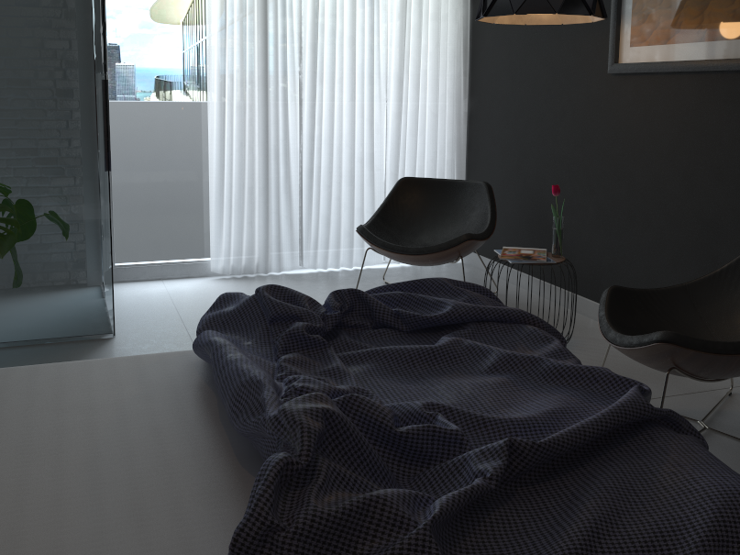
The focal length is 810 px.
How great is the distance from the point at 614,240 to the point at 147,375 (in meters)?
2.81

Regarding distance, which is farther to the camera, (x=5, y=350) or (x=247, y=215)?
(x=247, y=215)

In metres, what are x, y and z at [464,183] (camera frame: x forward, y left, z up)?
(5.05, -0.59, 0.59)

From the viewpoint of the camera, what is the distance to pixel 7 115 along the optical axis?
367 centimetres

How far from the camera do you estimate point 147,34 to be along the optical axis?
4966 mm

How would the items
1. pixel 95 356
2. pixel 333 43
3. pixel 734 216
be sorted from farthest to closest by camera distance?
pixel 333 43
pixel 95 356
pixel 734 216

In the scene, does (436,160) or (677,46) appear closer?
(677,46)

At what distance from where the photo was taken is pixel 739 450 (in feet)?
9.53

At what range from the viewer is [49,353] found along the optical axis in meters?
3.80

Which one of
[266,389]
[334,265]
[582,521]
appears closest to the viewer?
[582,521]

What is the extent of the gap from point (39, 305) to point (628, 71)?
3115 mm

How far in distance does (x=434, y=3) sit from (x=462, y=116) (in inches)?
31.7

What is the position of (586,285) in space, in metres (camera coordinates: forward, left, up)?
(4.55, -1.21, -0.04)

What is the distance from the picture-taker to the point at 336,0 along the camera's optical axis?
16.9ft

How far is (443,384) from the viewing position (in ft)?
6.55

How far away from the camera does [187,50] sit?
16.6ft

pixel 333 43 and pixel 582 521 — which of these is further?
pixel 333 43

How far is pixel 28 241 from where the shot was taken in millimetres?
3824

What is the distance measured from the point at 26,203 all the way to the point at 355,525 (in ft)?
8.88

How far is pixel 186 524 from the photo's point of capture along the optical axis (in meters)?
1.53

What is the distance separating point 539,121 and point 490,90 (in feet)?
2.15

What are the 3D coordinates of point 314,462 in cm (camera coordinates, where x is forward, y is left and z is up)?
(139, 9, -31)

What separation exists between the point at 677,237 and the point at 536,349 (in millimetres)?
1977
